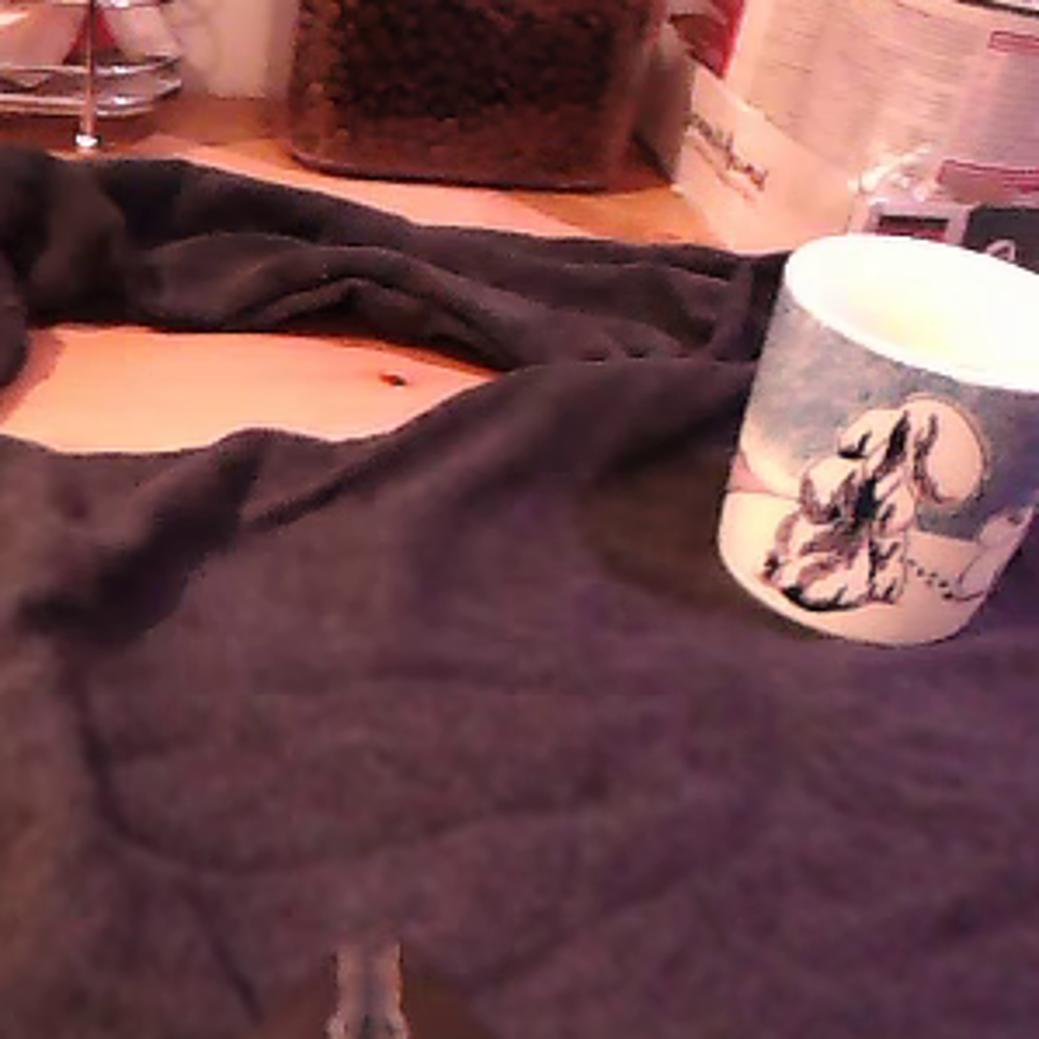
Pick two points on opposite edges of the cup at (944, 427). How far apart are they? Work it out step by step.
True size ≈ 10.7 cm
Opposite edges: (885, 641), (991, 259)
Size in pixels = √((991 - 885)² + (641 - 259)²) = 396 px
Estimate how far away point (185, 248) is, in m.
0.52
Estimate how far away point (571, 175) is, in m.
0.65
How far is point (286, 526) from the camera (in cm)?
41.1
